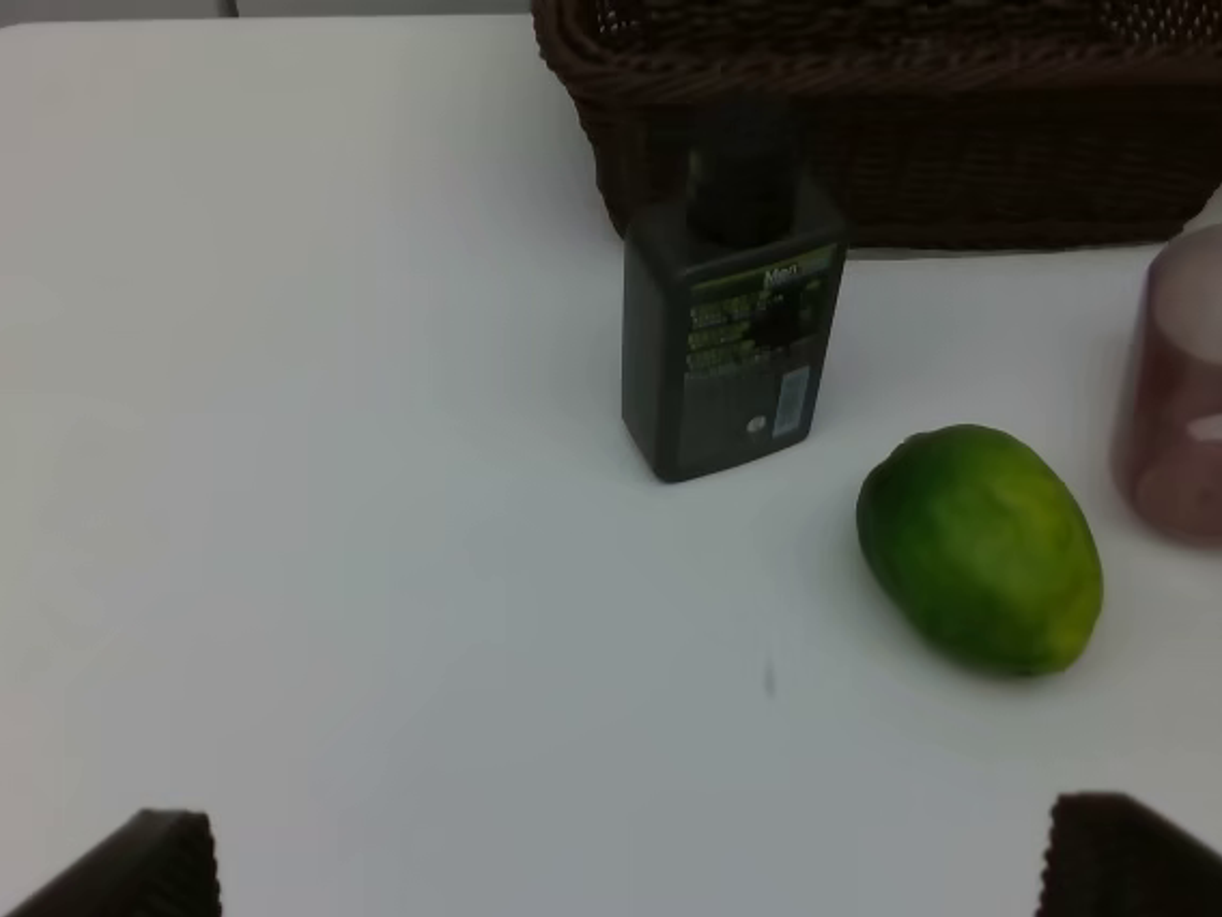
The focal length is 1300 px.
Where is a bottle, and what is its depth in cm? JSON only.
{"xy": [734, 263], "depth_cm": 32.8}
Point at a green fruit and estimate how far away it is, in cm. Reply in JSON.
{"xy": [977, 539], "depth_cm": 32.9}
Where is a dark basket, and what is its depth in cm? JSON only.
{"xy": [973, 123], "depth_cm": 40.9}
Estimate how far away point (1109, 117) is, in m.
0.405
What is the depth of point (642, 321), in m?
0.357
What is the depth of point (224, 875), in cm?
32.3
